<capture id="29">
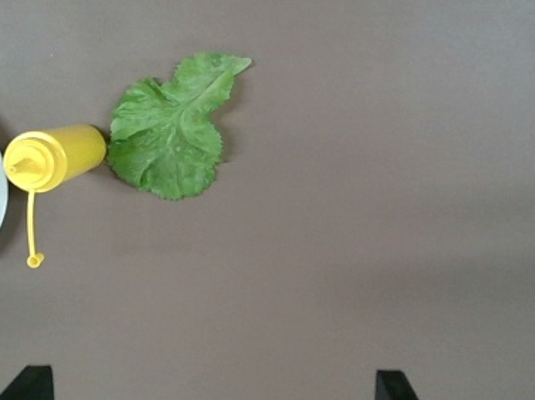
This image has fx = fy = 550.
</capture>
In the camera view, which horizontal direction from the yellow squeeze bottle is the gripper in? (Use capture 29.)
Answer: right
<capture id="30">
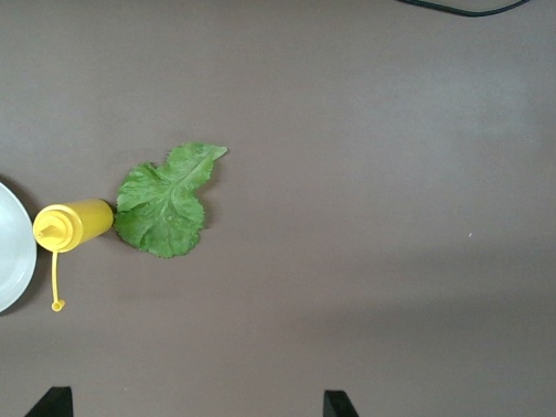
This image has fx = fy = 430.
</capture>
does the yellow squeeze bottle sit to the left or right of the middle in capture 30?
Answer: left
